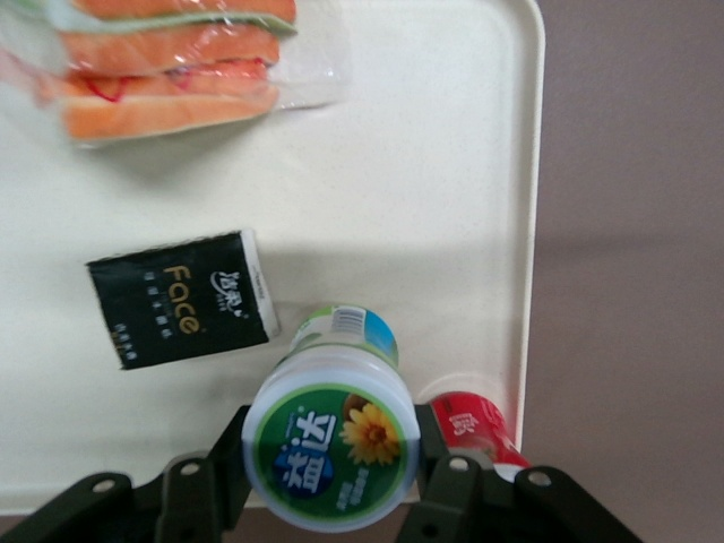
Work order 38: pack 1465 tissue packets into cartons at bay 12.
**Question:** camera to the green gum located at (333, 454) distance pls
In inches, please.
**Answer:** 5.1 in

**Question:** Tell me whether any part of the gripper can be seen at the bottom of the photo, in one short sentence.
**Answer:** Yes, black gripper parts are visible along the bottom edge.

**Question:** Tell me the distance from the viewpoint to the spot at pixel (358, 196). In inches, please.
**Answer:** 8.5 in

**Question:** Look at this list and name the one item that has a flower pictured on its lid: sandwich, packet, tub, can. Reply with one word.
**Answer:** Tub

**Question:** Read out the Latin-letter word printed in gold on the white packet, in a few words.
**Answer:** The packet is black; it says "Face".

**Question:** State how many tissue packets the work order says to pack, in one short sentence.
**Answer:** The work order says to pack 1465 tissue packets.

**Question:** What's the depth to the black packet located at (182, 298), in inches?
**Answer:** 7.7 in

